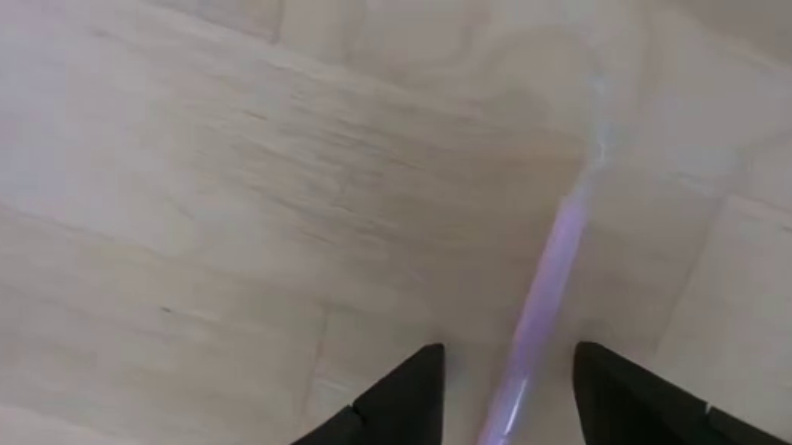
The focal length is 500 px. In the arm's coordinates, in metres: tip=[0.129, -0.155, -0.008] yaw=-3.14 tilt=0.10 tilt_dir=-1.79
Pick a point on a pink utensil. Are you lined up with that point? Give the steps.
Pink utensil: pixel (543, 314)
Going straight down, the gripper lands at: (506, 359)
Gap right in the picture ≈ 0.008 m
Gap up in the picture ≈ 0.011 m
Picture right, in the arm's axes = (cos(yaw), sin(yaw)) = (cos(-3.14), sin(-3.14)) = (-1.000, -0.002)
Picture up, in the arm's axes = (-sin(yaw), cos(yaw)) = (0.002, -1.000)
Move = gap right × picture right + gap up × picture up = 0.008 × (-1.000, -0.002) + 0.011 × (0.002, -1.000) = (-0.008, -0.011) m
Target = tip + move = (0.129, -0.155) + (-0.008, -0.011) = (0.121, -0.166) m
Distance to move = √((-0.008)² + (-0.011)²) = 0.014 m
Lined up (within 0.02 m)? 0.014 < 0.02, so yes
